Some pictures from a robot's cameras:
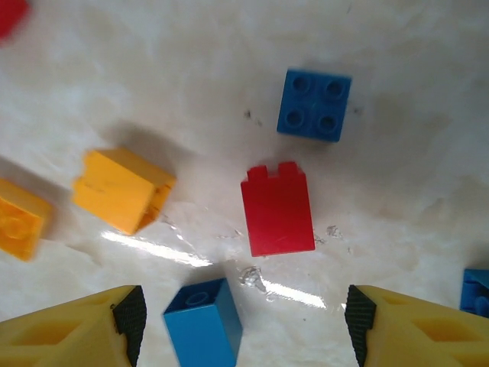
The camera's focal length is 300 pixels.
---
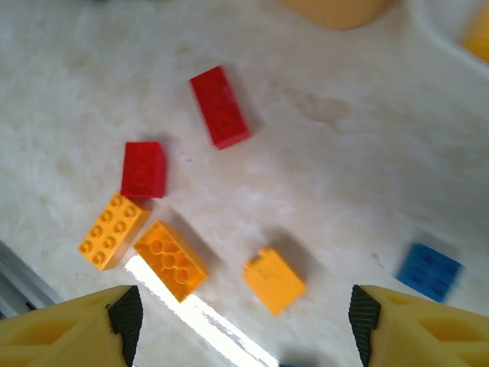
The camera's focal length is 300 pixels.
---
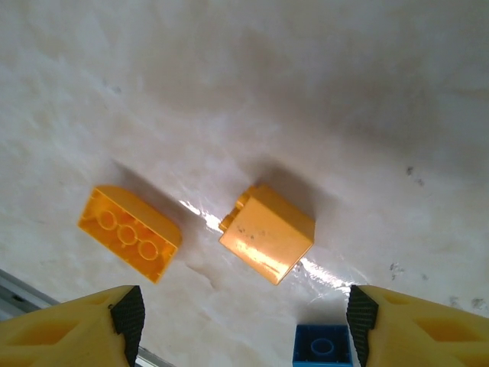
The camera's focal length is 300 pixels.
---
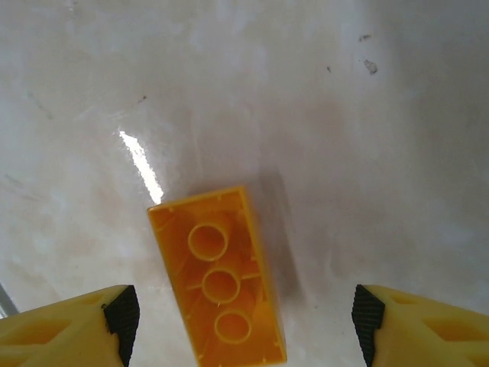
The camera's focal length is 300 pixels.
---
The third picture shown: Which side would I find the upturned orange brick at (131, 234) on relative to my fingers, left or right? Left
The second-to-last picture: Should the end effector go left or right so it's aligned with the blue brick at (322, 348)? Right
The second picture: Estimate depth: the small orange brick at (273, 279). Around 21.7 centimetres
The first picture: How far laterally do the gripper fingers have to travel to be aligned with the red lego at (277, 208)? Right 1.5 centimetres
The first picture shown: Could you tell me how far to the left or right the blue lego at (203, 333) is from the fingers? Left 2.3 centimetres
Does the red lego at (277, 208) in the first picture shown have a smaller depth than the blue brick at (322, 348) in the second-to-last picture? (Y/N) Y
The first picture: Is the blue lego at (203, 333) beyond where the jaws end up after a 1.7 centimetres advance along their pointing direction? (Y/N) Y
